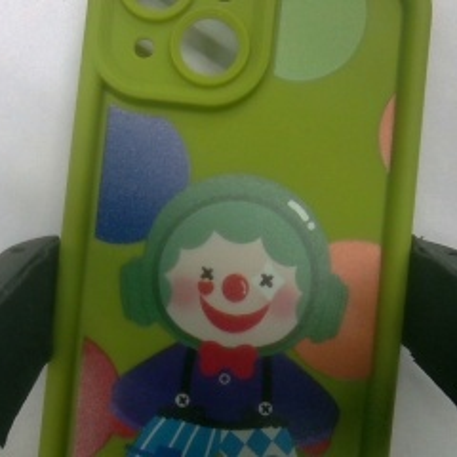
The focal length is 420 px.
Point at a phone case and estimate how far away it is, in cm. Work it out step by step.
Location: (237, 233)
Edges: (66, 212), (409, 243)
Size in pixels = √((409 − 66)² + (243 − 212)²) = 344 px
True size ≈ 6.7 cm
Depth = focal length × true size / size in pixels = 420 × 6.7 / 344 = 8.2 cm
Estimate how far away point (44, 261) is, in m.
0.077
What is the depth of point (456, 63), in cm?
10.3
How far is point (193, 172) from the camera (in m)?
0.080
